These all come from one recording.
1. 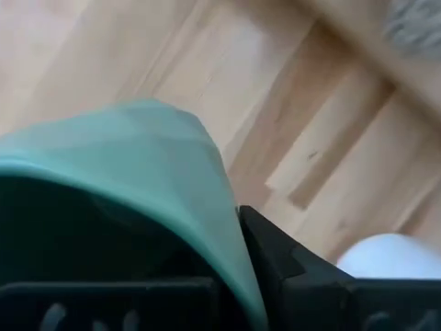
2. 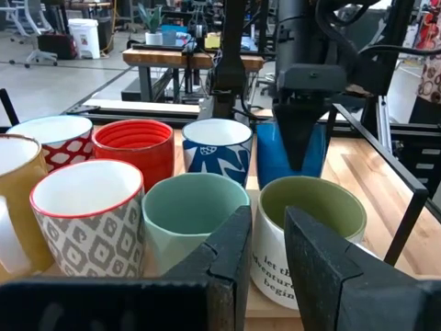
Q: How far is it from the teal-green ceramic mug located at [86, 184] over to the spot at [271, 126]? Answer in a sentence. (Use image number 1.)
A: The direct distance between the teal-green ceramic mug located at [86, 184] and the spot at [271, 126] works out to 0.196 meters.
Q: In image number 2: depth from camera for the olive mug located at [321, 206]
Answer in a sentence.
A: In camera coordinates, the olive mug located at [321, 206] has a depth of 0.299 meters.
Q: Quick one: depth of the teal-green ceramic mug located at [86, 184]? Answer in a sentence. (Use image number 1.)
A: The teal-green ceramic mug located at [86, 184] appears at a camera distance of 0.054 meters.
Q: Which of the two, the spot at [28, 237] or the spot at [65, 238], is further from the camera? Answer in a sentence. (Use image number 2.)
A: When the spot at [28, 237] and the spot at [65, 238] are compared by camera distance, the farther is the spot at [28, 237].
